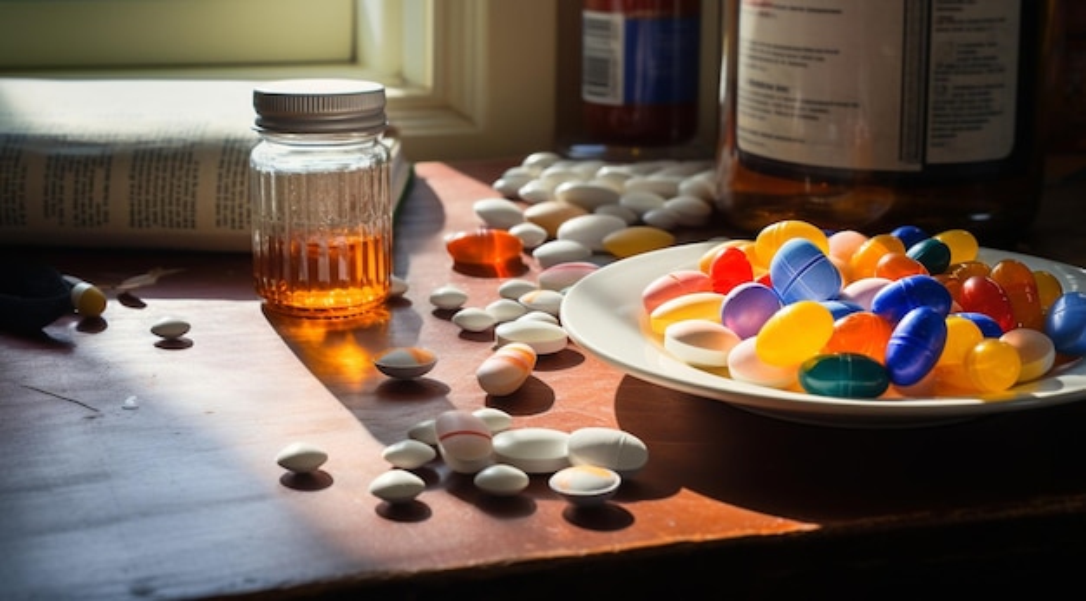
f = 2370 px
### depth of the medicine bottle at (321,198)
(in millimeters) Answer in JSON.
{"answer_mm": 666}

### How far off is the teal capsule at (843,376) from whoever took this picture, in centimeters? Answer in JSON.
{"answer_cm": 53.2}

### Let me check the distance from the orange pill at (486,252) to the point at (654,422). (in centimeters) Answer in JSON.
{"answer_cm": 15.4}

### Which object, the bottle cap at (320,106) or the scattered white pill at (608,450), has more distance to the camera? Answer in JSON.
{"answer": "bottle cap"}

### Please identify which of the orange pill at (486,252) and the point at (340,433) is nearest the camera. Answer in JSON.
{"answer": "point at (340,433)"}

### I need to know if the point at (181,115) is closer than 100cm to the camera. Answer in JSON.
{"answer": true}

